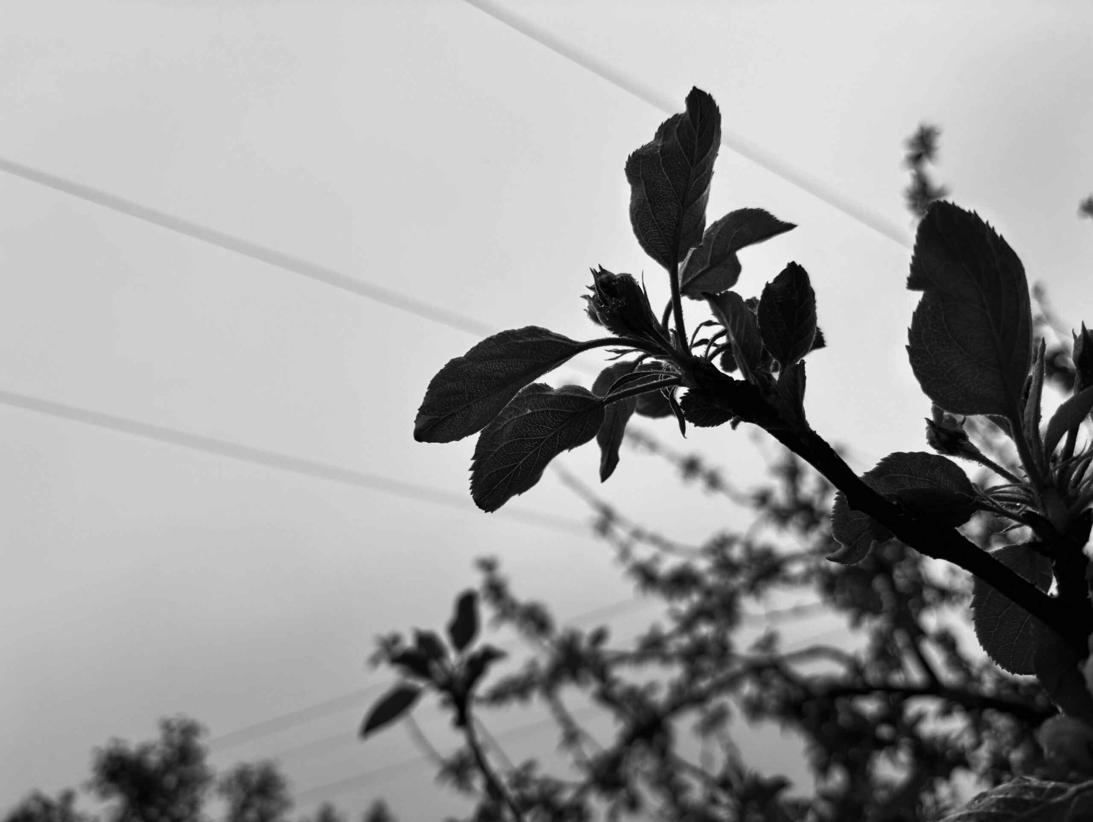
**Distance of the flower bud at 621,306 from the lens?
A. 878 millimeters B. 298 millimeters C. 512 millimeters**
B

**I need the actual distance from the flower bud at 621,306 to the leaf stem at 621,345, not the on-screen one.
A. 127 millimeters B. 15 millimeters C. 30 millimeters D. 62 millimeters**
B

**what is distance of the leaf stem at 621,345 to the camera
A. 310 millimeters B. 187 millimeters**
A

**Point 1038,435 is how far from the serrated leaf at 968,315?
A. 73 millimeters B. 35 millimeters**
B

